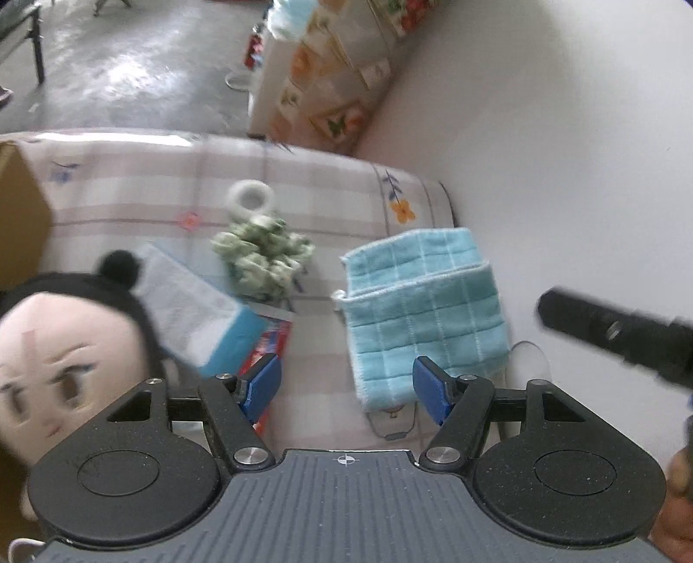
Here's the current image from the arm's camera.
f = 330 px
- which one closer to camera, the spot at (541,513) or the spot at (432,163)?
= spot at (541,513)
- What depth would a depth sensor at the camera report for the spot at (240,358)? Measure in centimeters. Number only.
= 23.7
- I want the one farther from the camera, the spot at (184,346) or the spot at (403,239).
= spot at (403,239)
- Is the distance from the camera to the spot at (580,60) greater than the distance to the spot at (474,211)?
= no
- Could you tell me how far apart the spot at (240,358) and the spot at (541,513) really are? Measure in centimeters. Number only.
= 23.1
